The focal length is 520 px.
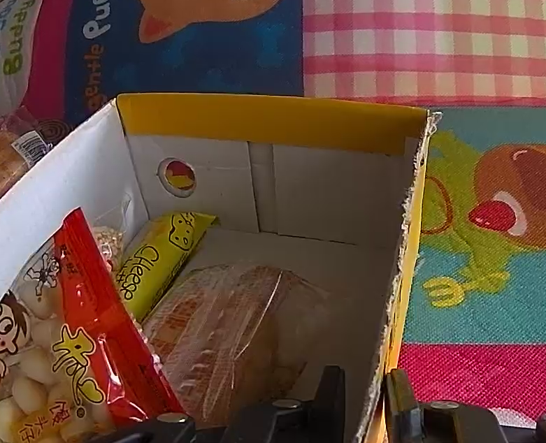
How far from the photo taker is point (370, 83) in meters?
0.35

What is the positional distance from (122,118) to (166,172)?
37 mm

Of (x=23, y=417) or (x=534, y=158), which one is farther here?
(x=534, y=158)

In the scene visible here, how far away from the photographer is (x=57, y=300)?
152mm

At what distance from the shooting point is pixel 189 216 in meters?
0.27

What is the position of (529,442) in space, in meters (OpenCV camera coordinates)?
(0.044, 0.038, 0.077)

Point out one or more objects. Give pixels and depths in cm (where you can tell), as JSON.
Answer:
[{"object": "yellow cheese pack", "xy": [164, 260], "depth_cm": 24.9}, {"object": "red-and-yellow snack bag", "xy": [52, 337], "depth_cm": 14.7}, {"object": "bread bag", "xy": [234, 330], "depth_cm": 19.9}, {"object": "box", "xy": [402, 233]}]

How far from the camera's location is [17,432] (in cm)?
13.9

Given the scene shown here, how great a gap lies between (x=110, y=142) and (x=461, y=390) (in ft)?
0.66

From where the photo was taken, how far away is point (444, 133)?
321 mm

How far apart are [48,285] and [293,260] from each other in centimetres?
12.8

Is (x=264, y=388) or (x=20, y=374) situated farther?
(x=264, y=388)

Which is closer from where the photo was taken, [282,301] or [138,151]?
[282,301]

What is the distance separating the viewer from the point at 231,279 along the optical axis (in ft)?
0.73

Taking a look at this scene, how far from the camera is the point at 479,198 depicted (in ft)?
0.90

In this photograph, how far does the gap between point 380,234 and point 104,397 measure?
155mm

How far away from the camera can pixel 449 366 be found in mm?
200

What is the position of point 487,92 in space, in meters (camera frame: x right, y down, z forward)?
(0.147, -0.093, 0.336)
